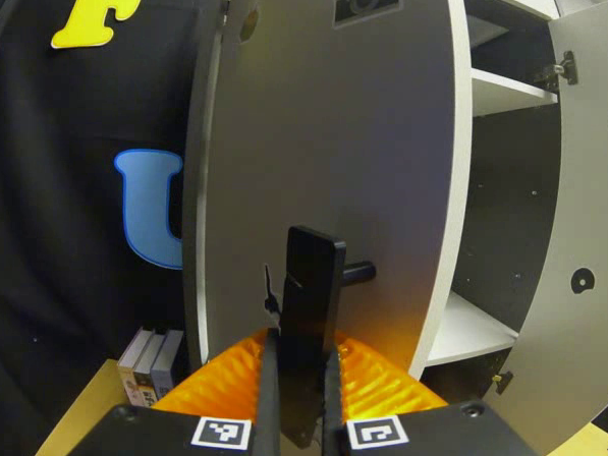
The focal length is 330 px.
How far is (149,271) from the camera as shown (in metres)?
0.696

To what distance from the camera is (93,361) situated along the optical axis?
71.6 centimetres

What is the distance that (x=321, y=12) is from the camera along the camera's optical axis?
0.150 m

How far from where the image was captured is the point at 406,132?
12.1 cm

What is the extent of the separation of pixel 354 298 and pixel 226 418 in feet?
0.296

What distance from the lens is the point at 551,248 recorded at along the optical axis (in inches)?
14.99

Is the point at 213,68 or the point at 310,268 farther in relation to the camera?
the point at 213,68

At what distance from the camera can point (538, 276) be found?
412 millimetres

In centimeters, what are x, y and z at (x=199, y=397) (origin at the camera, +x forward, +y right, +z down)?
(8.8, -3.2, 6.3)

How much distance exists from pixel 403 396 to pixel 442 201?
3.11 inches

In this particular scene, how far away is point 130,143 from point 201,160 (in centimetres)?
45.2

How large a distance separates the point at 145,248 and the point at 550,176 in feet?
2.636

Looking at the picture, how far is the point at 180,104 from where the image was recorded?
0.620 meters

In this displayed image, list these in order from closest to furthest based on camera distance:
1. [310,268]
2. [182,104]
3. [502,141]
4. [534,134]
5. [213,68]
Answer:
[310,268] < [213,68] < [534,134] < [502,141] < [182,104]

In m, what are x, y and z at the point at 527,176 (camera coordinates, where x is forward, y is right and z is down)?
(0.447, 0.374, -0.083)

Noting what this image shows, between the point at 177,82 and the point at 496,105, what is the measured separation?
0.646 meters

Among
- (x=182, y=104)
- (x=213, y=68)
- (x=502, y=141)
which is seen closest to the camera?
(x=213, y=68)

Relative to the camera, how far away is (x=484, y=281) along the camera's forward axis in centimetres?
57.3

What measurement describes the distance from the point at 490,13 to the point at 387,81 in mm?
465

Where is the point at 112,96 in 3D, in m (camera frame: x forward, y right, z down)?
(0.576, -0.428, -0.318)

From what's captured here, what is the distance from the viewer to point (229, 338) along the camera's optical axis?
0.930ft

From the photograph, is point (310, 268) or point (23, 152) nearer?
point (310, 268)

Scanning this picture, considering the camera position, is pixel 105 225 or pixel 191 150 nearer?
pixel 191 150
